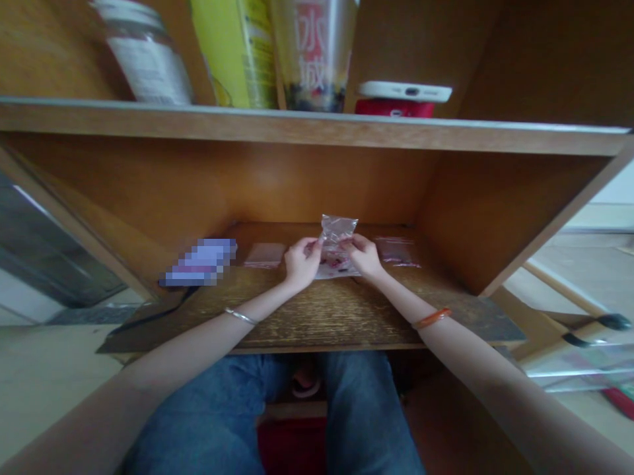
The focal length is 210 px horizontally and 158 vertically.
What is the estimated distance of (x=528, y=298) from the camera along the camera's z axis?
447 mm

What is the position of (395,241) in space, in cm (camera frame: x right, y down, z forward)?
(19.7, 1.4, 50.8)

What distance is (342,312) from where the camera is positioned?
34.6cm

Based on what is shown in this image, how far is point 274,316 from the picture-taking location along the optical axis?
1.120 ft

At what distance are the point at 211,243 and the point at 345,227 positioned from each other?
0.914ft

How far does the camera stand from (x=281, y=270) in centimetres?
44.5

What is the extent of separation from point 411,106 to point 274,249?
1.415 feet

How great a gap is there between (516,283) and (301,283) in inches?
22.19

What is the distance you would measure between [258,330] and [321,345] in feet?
0.325

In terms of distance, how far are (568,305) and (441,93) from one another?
0.642 meters

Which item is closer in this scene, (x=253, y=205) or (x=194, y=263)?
(x=194, y=263)

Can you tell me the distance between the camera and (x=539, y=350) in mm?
477

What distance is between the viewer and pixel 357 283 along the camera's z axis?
408 mm

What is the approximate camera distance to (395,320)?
12.69 inches

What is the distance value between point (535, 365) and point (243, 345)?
2.453 ft

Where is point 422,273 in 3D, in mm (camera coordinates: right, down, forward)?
(228, 105, 433)

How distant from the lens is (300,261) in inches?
14.28

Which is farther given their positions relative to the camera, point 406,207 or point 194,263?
point 406,207

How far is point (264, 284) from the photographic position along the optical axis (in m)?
0.416

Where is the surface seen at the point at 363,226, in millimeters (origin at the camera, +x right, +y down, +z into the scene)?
(142, -44, 626)
